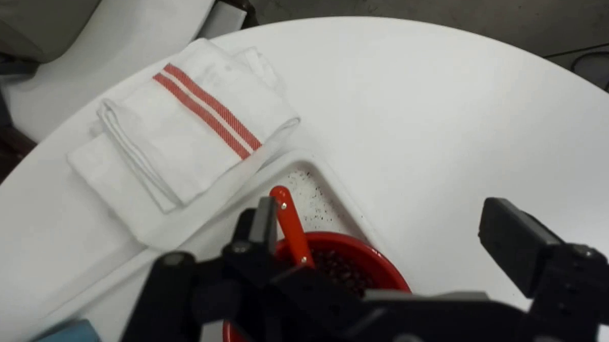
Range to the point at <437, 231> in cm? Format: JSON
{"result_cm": 38.1}

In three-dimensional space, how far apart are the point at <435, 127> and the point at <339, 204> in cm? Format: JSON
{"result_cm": 13.8}

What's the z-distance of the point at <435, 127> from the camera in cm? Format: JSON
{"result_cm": 40.2}

